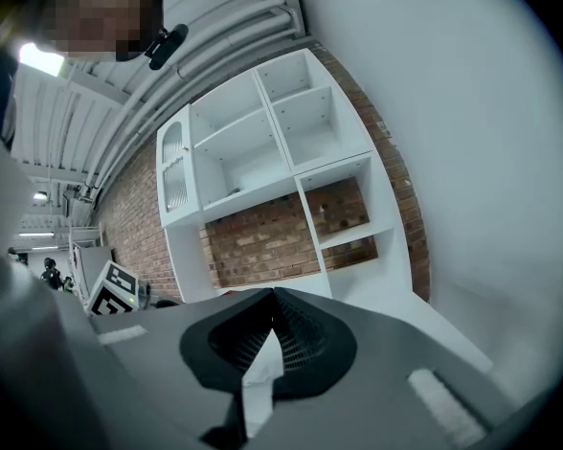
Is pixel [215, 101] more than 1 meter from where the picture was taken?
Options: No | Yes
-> No
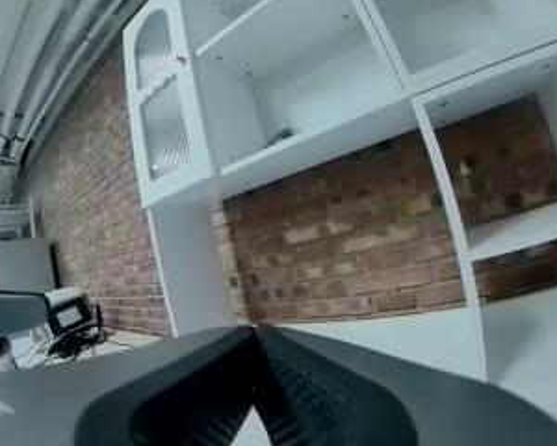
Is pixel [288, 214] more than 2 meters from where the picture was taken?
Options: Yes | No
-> No
